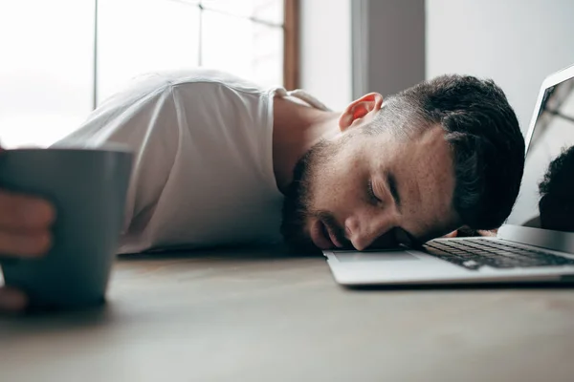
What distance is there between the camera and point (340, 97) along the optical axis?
71.5 inches

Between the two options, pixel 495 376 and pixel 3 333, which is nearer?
pixel 495 376

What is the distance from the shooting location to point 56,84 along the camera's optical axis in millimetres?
1396

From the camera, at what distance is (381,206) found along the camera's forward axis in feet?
2.66

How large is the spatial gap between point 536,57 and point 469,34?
314mm

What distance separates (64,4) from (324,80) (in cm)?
88

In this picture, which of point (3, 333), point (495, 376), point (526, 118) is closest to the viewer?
point (495, 376)

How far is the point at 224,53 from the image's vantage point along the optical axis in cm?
177

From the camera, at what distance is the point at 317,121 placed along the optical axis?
1.08 meters

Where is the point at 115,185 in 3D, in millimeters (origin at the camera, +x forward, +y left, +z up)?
(354, 118, 4)

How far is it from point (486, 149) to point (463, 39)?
941mm

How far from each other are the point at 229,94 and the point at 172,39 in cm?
78

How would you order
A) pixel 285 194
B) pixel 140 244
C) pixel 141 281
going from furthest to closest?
pixel 285 194 → pixel 140 244 → pixel 141 281

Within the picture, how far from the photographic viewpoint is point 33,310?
0.39 meters

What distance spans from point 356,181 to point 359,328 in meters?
0.51

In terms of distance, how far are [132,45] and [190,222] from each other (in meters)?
0.86

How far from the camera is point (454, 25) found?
1.63m

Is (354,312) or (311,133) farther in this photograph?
(311,133)

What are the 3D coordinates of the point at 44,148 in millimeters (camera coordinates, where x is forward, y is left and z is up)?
(339, 159, 28)

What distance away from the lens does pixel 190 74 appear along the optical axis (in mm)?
965

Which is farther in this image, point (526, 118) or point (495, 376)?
point (526, 118)

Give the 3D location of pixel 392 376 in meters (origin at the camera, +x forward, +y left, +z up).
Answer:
(0.26, -0.05, -0.09)

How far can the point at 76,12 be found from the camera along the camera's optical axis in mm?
1407
